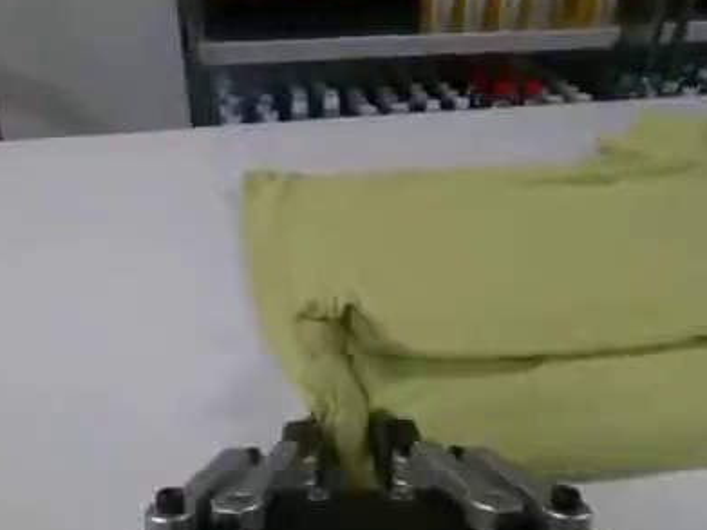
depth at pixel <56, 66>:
1649 mm
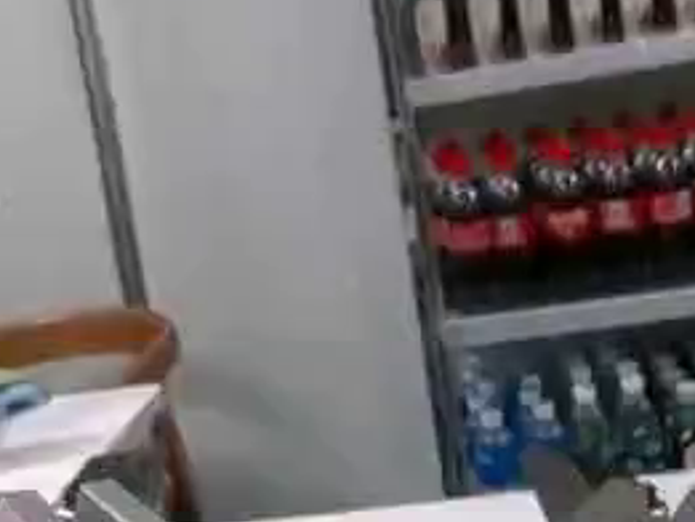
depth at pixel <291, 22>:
1802 mm
